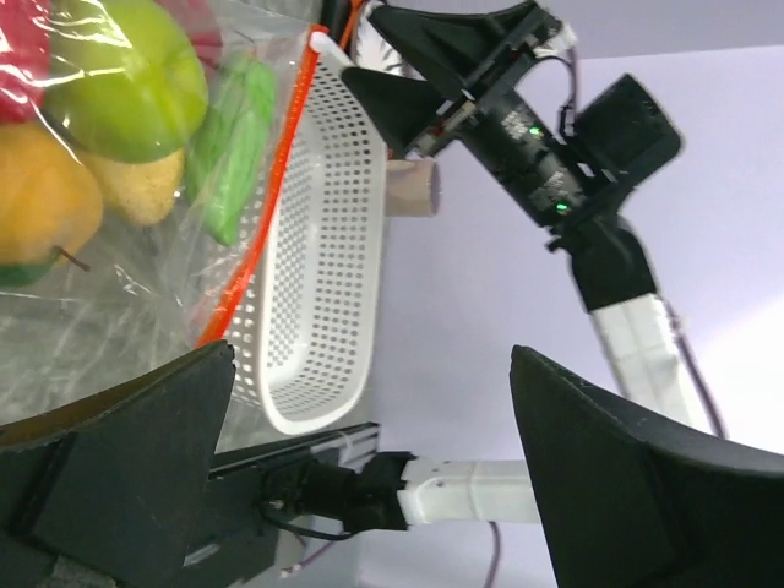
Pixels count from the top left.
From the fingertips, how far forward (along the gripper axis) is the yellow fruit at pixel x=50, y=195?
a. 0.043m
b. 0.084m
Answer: b.
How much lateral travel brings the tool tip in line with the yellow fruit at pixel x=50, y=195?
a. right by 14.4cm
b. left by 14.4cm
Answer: b.
